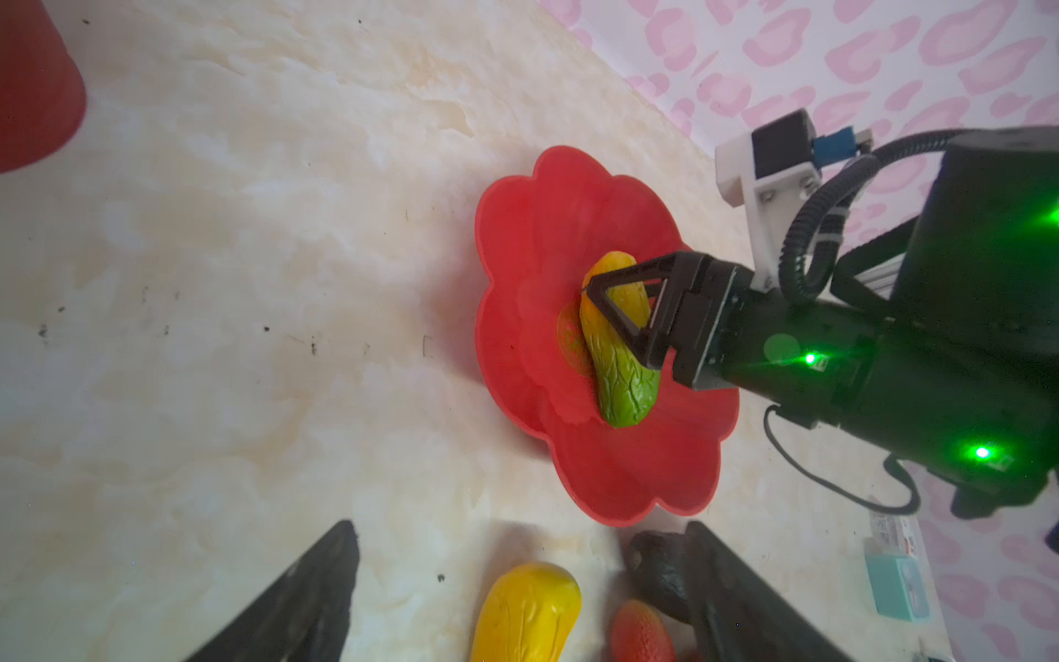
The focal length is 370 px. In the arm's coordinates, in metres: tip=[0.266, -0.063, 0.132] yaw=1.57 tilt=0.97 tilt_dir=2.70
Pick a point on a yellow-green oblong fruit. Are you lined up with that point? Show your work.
Yellow-green oblong fruit: at (626, 384)
Where the gripper would land if it went straight down: (383, 517)
Gap right in the image ~ 0.149 m
Gap up in the image ~ 0.076 m
Image right, in the arm's axes = (cos(yaw), sin(yaw)) = (cos(1.57), sin(1.57)) = (0.001, 1.000)
Image up, in the arm's axes = (-sin(yaw), cos(yaw)) = (-1.000, 0.001)
Move = gap right * image right + gap up * image up = 0.149 * (0.001, 1.000) + 0.076 * (-1.000, 0.001) = (-0.076, 0.149) m
Goal = tip + move = (0.266, -0.063) + (-0.076, 0.149) = (0.190, 0.086) m
Length of the move = sqrt((-0.076)**2 + 0.149**2) = 0.167 m
Lined up (within 0.02 m)? 0.167 >= 0.02, so no
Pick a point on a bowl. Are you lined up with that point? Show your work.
Bowl: at (571, 212)
Where the gripper would land if it went straight down: (383, 517)
Gap right in the image ~ 0.114 m
Gap up in the image ~ 0.206 m
Image right, in the arm's axes = (cos(yaw), sin(yaw)) = (cos(1.57), sin(1.57)) = (0.001, 1.000)
Image up, in the arm's axes = (-sin(yaw), cos(yaw)) = (-1.000, 0.001)
Move = gap right * image right + gap up * image up = 0.114 * (0.001, 1.000) + 0.206 * (-1.000, 0.001) = (-0.206, 0.114) m
Goal = tip + move = (0.266, -0.063) + (-0.206, 0.114) = (0.060, 0.051) m
Length of the move = sqrt((-0.206)**2 + 0.114**2) = 0.235 m
Lined up (within 0.02 m)? 0.235 >= 0.02, so no
